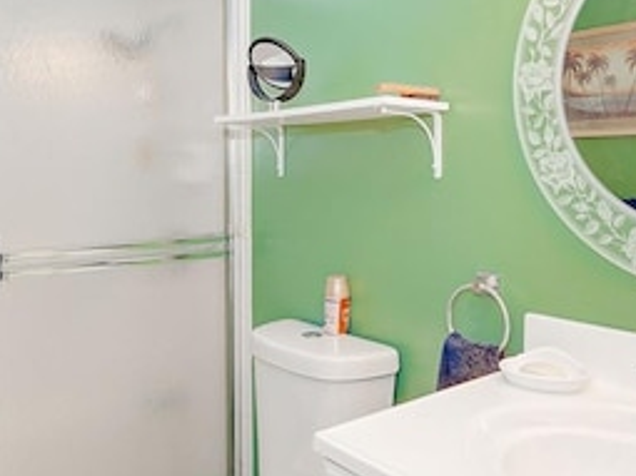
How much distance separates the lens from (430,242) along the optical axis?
59.4 inches

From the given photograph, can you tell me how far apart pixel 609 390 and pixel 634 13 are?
2.23 ft

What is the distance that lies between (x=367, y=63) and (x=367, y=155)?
0.79 feet

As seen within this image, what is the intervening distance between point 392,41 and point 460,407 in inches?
34.8

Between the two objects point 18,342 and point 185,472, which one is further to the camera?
point 185,472

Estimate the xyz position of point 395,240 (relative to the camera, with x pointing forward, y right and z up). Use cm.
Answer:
(160, 19, 0)

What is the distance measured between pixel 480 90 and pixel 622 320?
1.77ft

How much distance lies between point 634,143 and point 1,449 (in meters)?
1.64

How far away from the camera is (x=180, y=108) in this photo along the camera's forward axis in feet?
6.33

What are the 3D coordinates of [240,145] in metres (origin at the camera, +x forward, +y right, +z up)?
(2.06, -0.25, 0.31)

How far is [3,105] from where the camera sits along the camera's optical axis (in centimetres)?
160

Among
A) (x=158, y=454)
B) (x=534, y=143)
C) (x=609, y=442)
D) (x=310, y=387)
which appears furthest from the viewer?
(x=158, y=454)

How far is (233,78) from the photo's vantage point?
6.66ft

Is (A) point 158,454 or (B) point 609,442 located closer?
(B) point 609,442

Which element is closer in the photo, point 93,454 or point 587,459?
point 587,459

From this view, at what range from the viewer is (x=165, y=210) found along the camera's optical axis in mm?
1932

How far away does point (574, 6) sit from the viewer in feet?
3.87

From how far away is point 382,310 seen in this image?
64.8 inches

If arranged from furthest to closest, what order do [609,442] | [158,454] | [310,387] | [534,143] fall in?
[158,454]
[310,387]
[534,143]
[609,442]

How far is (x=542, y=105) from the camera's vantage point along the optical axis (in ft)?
4.11

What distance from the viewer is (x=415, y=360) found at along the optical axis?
157cm

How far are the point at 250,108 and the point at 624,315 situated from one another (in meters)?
1.26

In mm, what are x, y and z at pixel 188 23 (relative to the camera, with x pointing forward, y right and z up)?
(1927, -404, 677)
